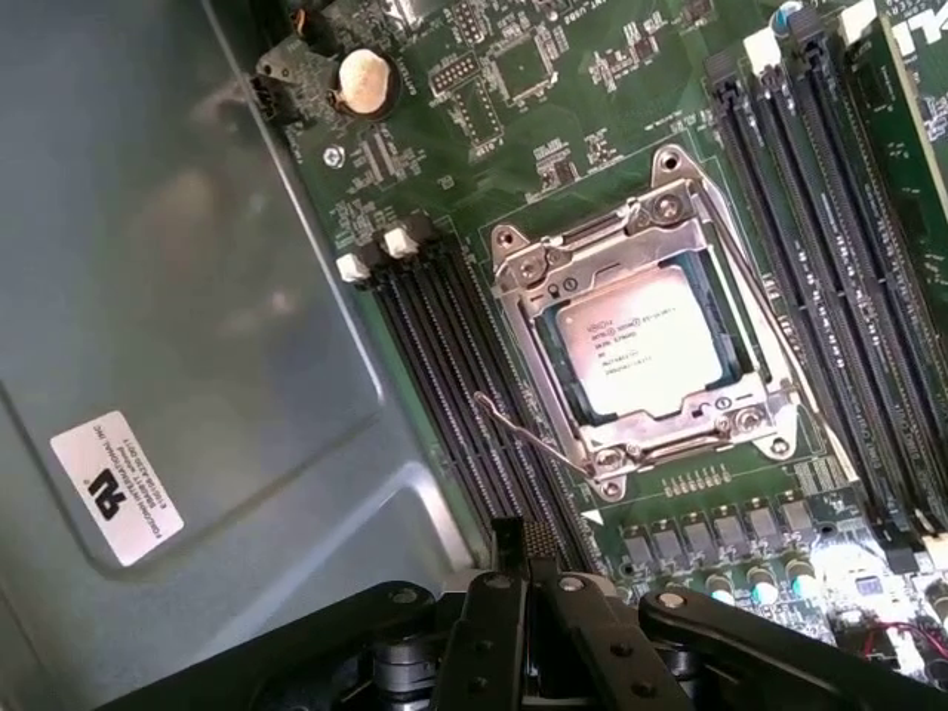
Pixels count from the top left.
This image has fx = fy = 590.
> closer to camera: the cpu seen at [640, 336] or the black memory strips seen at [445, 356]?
the cpu
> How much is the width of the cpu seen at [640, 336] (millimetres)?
43 mm
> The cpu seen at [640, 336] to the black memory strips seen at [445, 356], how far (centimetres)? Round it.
7 cm
